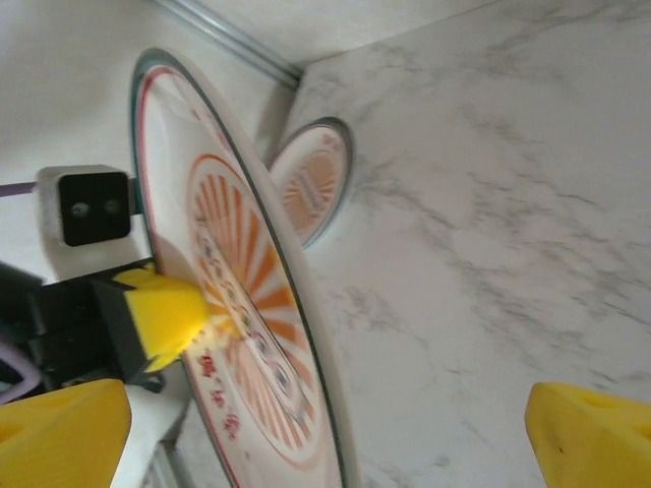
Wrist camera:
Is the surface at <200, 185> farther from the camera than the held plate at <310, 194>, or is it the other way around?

The held plate at <310, 194>

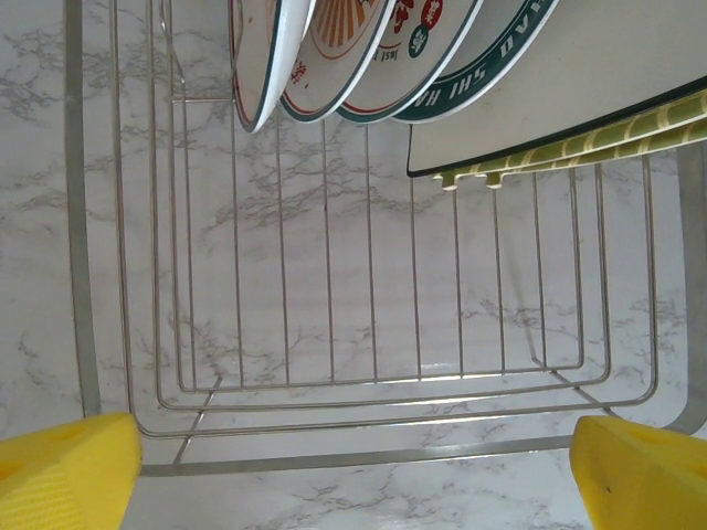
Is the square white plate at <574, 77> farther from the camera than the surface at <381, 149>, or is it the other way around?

The surface at <381, 149>

